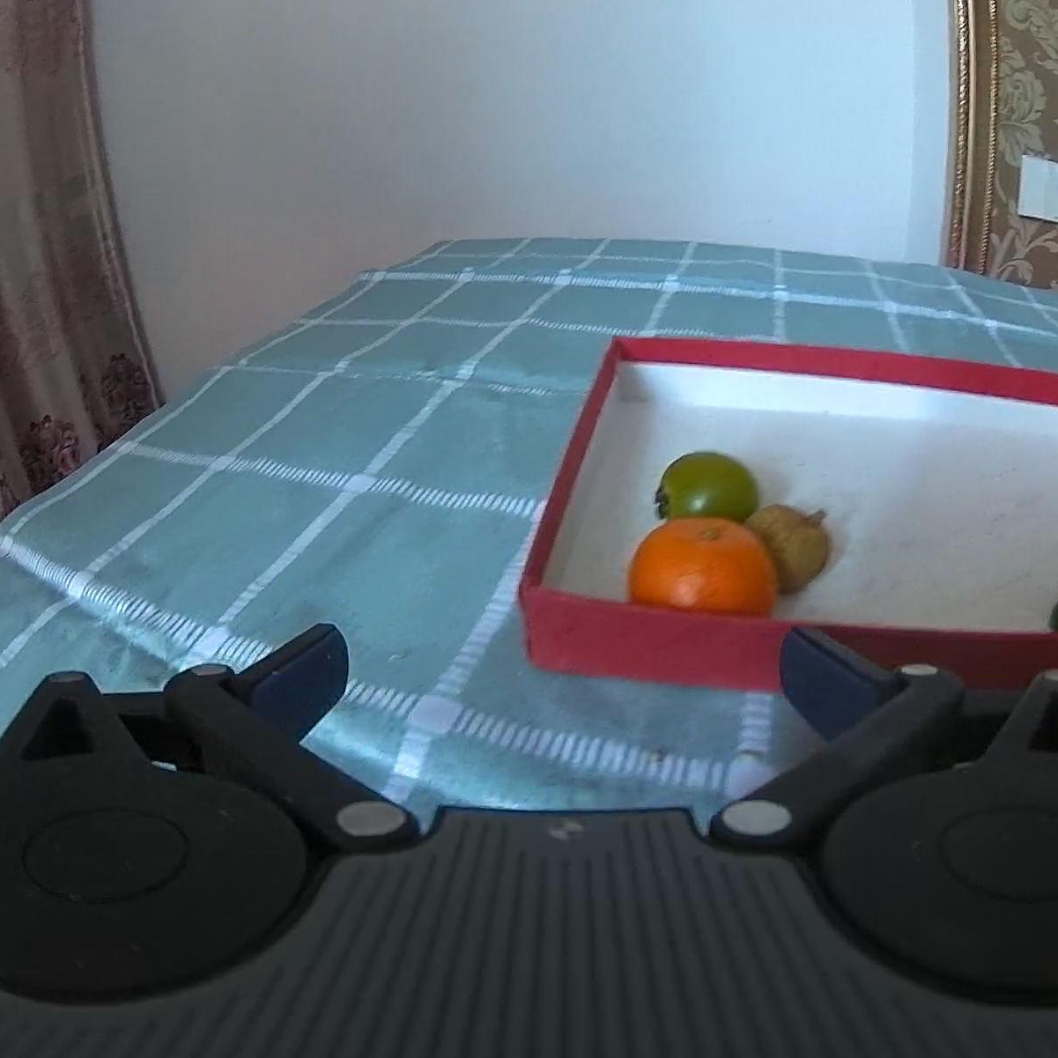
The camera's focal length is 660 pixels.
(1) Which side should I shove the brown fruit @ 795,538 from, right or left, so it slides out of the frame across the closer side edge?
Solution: left
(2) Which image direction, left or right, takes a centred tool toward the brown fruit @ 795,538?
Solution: right
